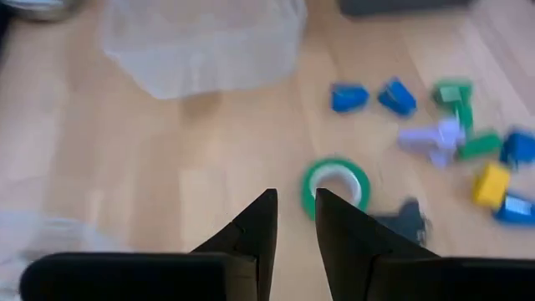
Looking at the image, is the green tape roll situated on the gripper's left or right? Answer: right
Along the gripper's pointing direction, how far is the fingertip plane from the green tape roll? Answer: approx. 0.131 metres
